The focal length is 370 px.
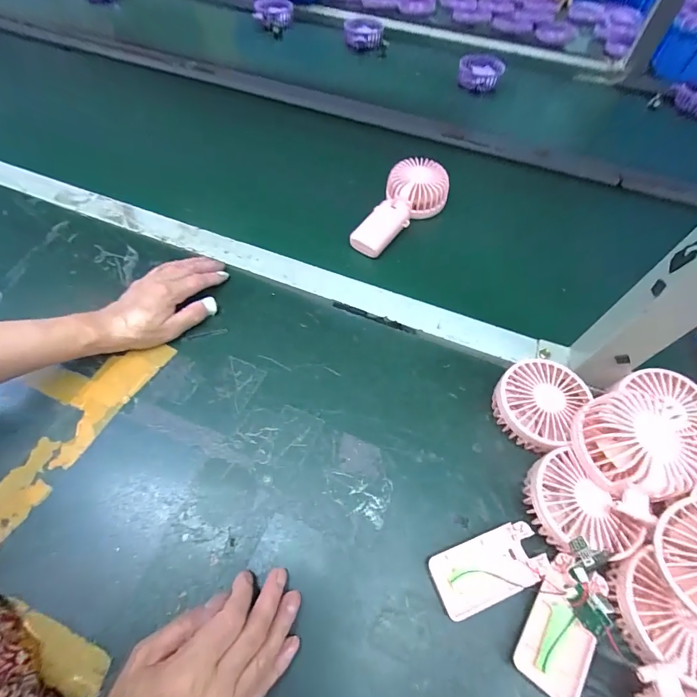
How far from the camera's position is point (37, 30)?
850 millimetres

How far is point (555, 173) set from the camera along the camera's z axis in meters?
0.627

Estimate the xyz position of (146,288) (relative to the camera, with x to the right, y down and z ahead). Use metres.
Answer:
(-0.223, -0.067, 0.412)

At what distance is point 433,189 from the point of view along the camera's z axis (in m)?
0.516

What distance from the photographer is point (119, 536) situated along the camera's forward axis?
1.036 ft

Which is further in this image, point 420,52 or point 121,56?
point 420,52

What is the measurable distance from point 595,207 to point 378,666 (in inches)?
27.36

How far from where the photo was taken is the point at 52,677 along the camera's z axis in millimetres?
264

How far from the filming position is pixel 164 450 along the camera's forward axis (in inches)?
14.03

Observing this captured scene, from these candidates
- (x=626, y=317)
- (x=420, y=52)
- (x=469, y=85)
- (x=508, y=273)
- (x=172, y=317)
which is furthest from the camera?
(x=420, y=52)

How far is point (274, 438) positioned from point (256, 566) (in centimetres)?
10.9

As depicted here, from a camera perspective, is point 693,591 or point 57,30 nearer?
point 693,591

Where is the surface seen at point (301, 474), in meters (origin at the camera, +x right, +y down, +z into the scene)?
(-0.044, 0.117, 0.348)

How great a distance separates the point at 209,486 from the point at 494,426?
0.283 metres

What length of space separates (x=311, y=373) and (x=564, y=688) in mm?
321

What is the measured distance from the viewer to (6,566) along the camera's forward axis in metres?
0.302

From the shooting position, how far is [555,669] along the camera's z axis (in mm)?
272

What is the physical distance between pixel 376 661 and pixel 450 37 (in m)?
1.216

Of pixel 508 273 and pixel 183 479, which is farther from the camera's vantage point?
pixel 508 273

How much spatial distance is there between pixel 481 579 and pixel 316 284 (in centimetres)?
34.3

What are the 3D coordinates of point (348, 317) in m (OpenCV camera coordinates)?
(0.000, -0.037, 0.444)

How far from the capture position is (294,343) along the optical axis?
16.75 inches

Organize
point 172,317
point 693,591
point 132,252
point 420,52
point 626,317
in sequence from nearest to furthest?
1. point 693,591
2. point 626,317
3. point 172,317
4. point 132,252
5. point 420,52
